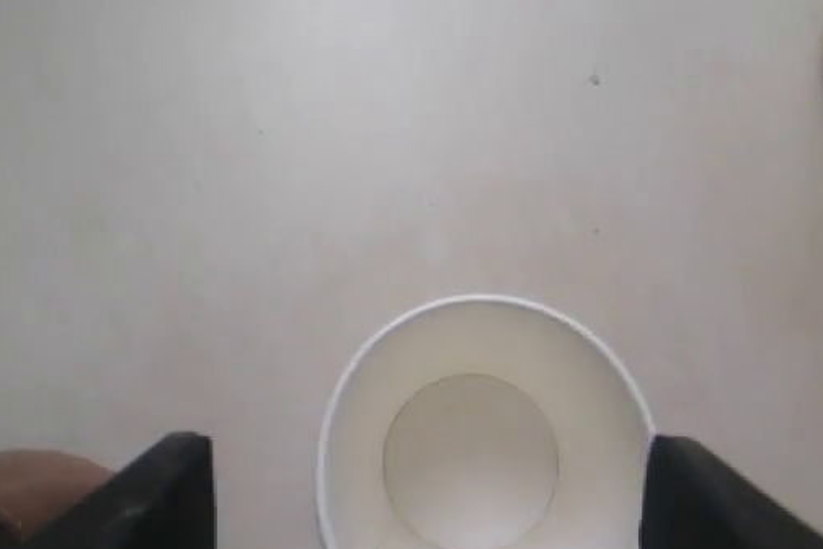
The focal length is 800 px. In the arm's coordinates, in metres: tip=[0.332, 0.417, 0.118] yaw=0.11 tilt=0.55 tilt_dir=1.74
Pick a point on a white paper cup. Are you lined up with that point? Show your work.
White paper cup: at (484, 440)
Where the gripper would land: (441, 460)
Error right in the picture ≈ 0.013 m
Error up in the picture ≈ 0.006 m
Picture right, in the arm's axes = (cos(yaw), sin(yaw)) = (cos(0.11), sin(0.11)) = (0.994, 0.110)
Picture up, in the arm's axes = (-sin(yaw), cos(yaw)) = (-0.110, 0.994)
Move = error right × picture right + error up × picture up = 0.013 × (0.994, 0.110) + 0.006 × (-0.110, 0.994) = (0.012, 0.007) m
New position = tip + move = (0.332, 0.417) + (0.012, 0.007) = (0.344, 0.424) m
Distance to move = √(0.012² + 0.007²) = 0.014 m
Lined up (within 0.02 m)? 0.014 < 0.02, so yes
